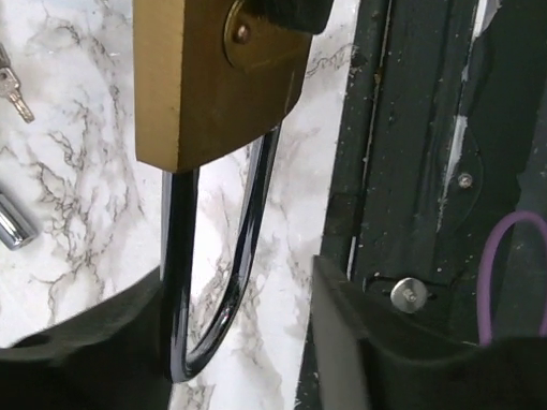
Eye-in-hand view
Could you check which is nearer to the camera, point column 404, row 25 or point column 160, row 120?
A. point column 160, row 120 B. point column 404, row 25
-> A.
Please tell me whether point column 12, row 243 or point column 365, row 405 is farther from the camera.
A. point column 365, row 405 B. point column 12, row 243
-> B.
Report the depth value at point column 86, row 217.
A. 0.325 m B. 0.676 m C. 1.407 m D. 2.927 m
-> A.
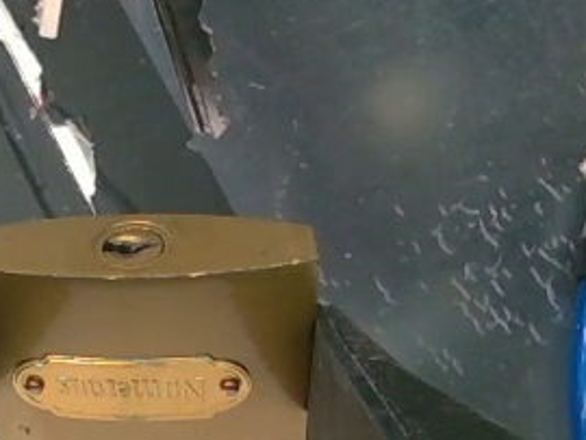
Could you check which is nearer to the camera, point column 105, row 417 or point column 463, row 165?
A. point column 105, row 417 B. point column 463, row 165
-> A.
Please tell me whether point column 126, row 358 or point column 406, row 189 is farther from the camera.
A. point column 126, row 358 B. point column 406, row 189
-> B.
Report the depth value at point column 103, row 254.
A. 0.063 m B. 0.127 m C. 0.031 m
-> B.
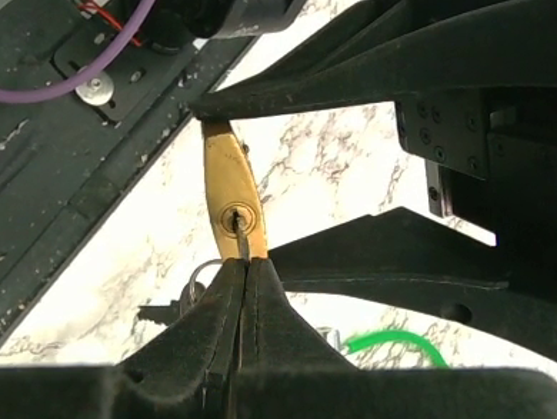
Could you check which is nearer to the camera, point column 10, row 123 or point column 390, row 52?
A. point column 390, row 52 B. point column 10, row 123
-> A.
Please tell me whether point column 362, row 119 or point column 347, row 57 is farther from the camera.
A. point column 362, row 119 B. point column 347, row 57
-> A.
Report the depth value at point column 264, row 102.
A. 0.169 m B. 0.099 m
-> A.
